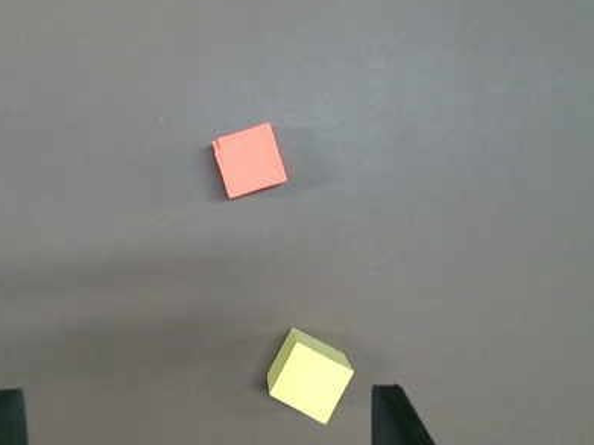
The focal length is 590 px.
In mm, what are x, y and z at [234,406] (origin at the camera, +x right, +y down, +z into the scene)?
(-68, 197, 642)

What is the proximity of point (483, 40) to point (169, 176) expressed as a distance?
0.366 m

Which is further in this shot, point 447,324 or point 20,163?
point 447,324

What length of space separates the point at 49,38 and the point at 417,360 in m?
0.523

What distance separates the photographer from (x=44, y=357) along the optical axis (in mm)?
617

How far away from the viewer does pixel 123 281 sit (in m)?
0.619

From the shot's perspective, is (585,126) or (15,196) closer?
(15,196)

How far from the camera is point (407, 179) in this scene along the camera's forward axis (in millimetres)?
641

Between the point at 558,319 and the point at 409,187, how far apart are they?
216 millimetres

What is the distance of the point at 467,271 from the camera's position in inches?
25.80

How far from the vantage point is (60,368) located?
620 millimetres

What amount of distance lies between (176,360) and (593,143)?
1.654 feet

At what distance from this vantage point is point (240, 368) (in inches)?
25.18

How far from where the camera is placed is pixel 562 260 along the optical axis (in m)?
0.665

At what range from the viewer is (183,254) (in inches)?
24.54

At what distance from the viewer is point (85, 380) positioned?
2.046 ft

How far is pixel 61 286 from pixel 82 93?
0.207 meters

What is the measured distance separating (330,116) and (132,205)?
0.231 metres

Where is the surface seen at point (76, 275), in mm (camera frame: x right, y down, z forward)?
(-236, 57, 614)

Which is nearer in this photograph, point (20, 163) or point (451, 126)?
point (20, 163)

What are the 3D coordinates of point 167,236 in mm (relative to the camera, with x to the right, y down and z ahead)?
(-138, 14, 620)
